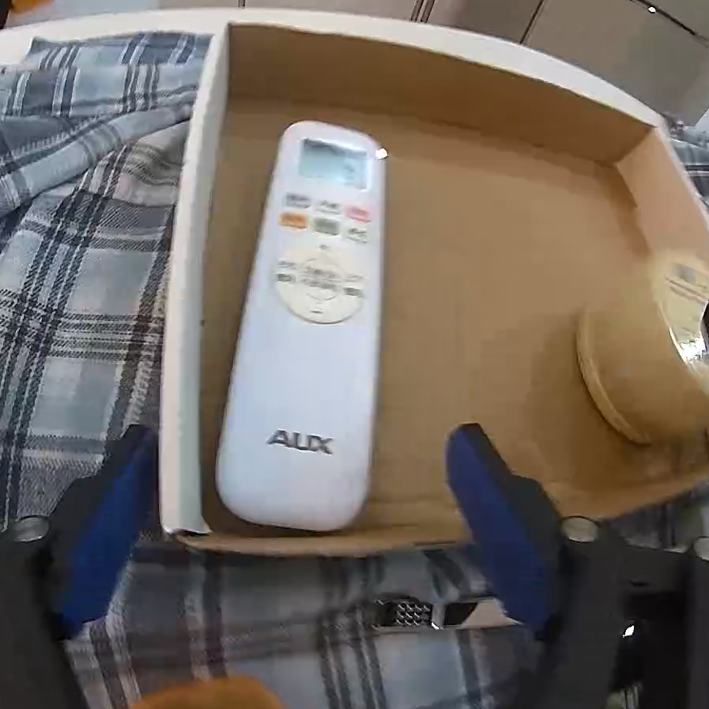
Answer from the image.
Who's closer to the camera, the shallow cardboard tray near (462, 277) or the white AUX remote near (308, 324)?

the white AUX remote

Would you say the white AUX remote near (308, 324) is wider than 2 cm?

yes

